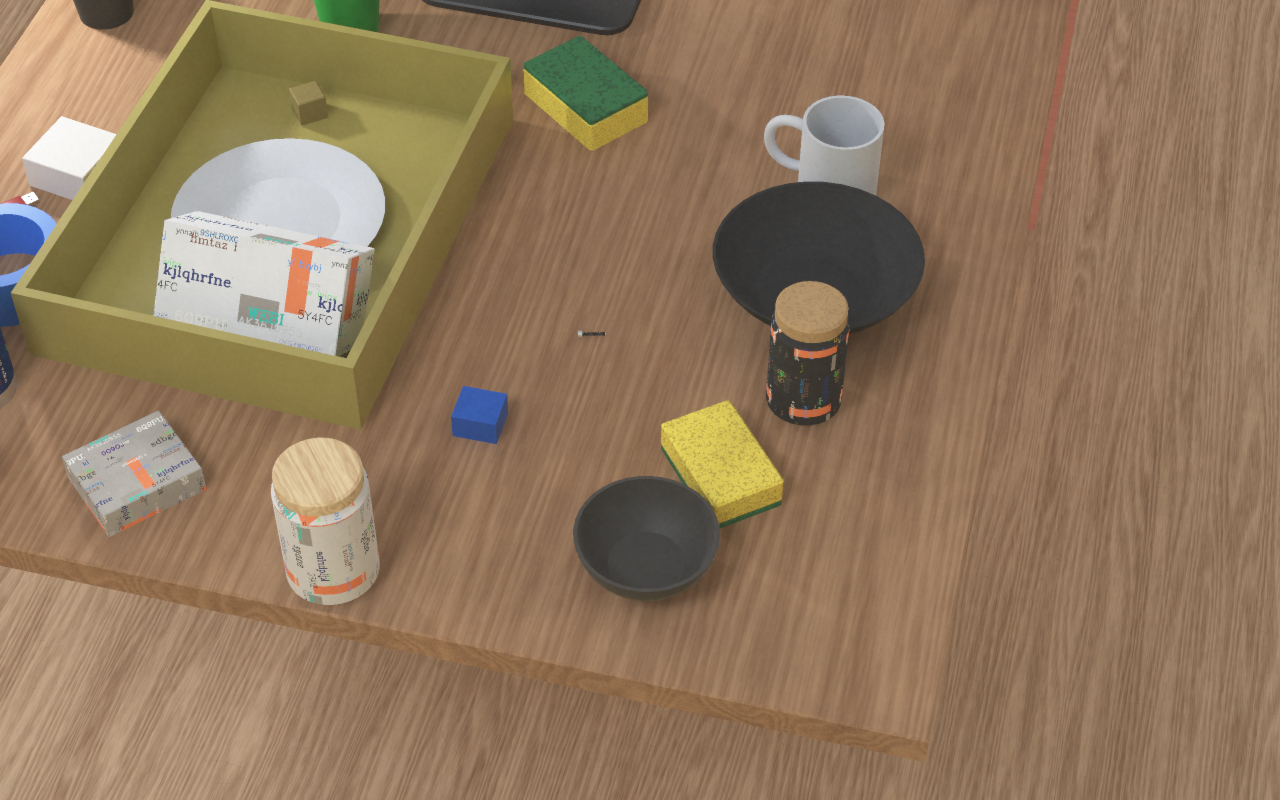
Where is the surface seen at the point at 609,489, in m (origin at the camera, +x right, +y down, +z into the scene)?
(-0.024, 0.070, 1.721)

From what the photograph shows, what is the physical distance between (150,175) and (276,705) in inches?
32.29

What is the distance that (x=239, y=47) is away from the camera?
6.847 ft

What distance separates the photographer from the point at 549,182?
6.601ft

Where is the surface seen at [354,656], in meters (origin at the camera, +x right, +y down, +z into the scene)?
(-0.343, 0.308, 2.648)

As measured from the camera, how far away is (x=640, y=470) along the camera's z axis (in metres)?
1.786

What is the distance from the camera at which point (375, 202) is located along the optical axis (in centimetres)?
196.9

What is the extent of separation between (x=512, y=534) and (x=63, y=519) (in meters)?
0.357

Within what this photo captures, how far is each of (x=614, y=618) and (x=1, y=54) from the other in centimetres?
207.4

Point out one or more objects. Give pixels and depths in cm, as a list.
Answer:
- jar [807, 353]: 174.6 cm
- box [65, 157]: 198.0 cm

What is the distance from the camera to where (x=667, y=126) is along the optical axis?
2064 mm

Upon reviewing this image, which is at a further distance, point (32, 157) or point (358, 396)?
point (32, 157)

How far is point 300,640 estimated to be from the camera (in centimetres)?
266.3

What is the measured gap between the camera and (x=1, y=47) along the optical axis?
11.151ft

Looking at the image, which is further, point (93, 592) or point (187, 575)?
point (93, 592)

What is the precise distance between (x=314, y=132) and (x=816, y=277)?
495 mm

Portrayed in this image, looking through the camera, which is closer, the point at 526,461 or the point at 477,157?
the point at 526,461

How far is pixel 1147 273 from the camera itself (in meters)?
3.085
